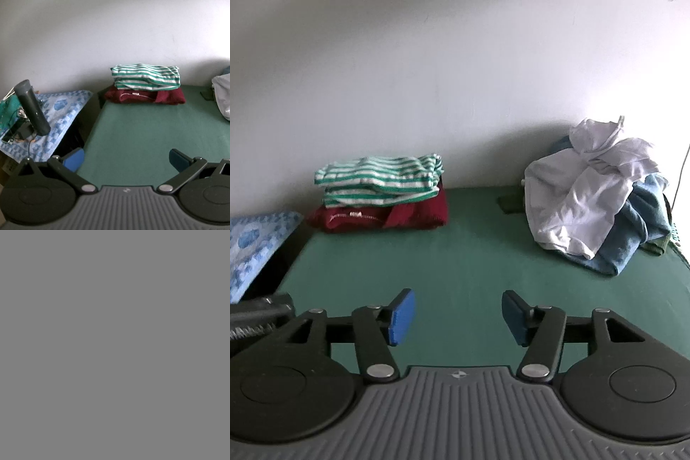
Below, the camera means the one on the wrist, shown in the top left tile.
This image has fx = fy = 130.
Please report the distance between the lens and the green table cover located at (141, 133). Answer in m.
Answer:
0.369
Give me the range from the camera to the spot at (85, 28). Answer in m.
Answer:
0.507
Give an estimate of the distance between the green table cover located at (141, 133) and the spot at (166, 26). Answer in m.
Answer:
0.459
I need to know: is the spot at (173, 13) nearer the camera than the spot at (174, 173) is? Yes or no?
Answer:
No.
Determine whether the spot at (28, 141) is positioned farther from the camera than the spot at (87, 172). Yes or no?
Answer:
Yes.
